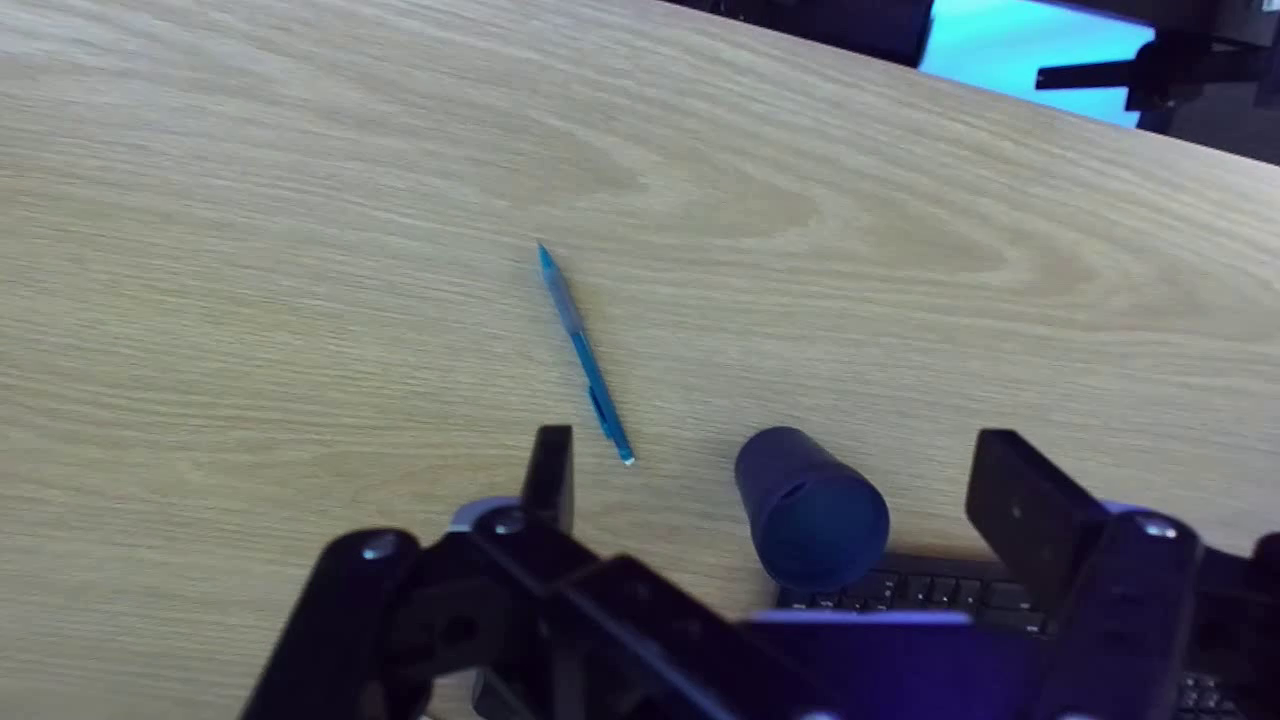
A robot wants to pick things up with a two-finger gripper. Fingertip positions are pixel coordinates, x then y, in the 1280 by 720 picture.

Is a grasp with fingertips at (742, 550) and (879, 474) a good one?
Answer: Yes

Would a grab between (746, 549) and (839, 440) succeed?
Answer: Yes

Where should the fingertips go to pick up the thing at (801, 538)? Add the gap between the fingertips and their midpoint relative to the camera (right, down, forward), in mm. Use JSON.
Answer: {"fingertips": [[739, 548], [877, 467]], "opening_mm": 90, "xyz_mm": [94, 82, 415]}

